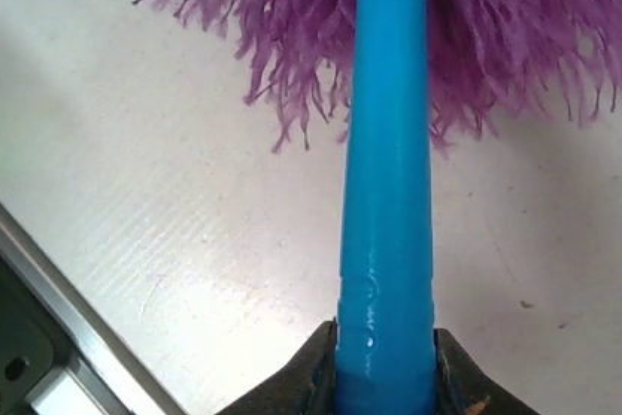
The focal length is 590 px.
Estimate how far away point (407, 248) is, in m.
0.115
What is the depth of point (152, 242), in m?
0.226
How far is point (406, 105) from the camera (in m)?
0.123
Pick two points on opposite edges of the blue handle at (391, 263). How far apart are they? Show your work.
Real size ≈ 1.8 cm
Endpoints: (341, 263), (431, 264)
Size in the image = sqrt((431 - 341)^2 + (264 - 263)^2) = 90 px
